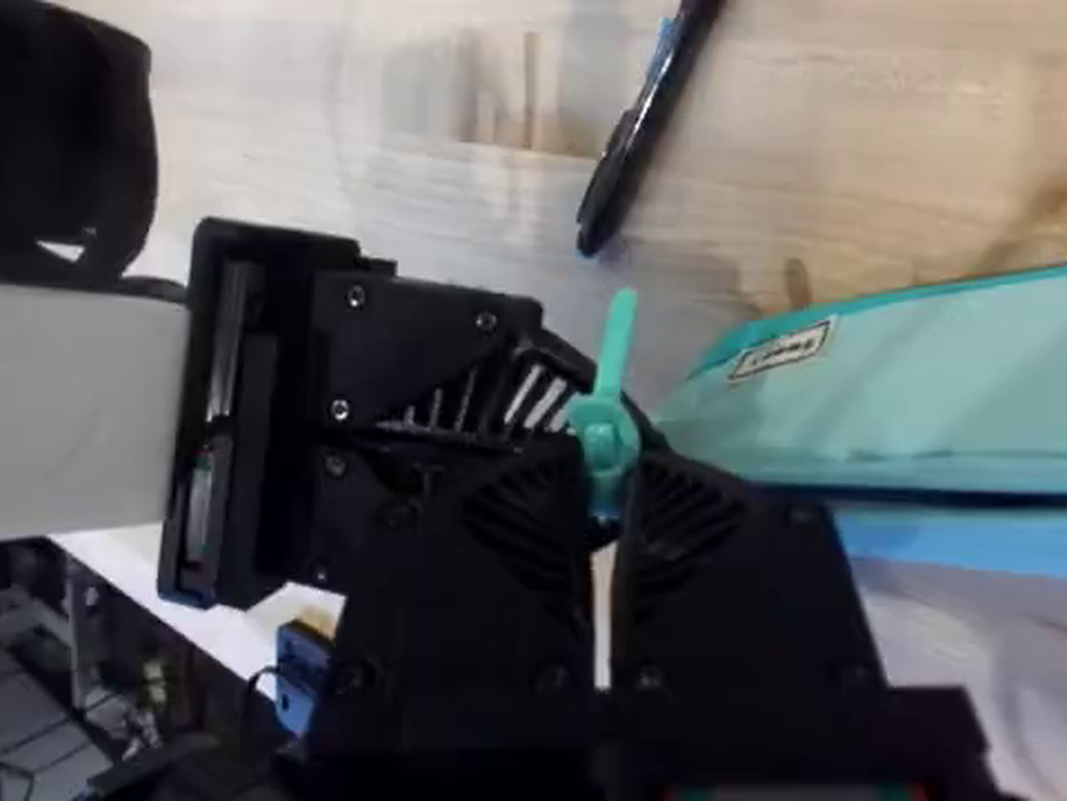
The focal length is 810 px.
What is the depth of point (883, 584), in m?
0.28
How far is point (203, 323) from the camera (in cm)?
19.9
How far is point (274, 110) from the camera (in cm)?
42.6
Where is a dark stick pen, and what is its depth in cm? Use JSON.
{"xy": [616, 181], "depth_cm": 30.5}
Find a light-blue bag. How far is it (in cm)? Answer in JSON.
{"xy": [1032, 421], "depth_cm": 17.9}
